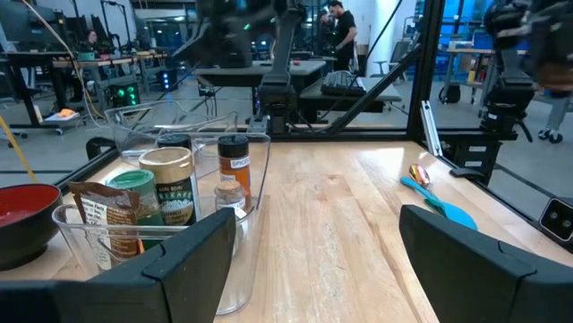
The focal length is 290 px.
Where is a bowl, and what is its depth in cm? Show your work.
Position in the image: (30, 201)
Edges: (31, 184), (31, 260)
Size in pixels = 260 − 184 = 76 px
True size ≈ 9.7 cm
Depth = focal length × true size / size in pixels = 290 × 9.7 / 76 = 37.0 cm
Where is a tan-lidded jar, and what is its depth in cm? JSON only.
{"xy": [170, 161], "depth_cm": 33.8}
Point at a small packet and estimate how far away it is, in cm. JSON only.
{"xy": [108, 205], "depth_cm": 24.6}
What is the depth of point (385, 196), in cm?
48.4
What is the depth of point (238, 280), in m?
0.278
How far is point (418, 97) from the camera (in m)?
0.725
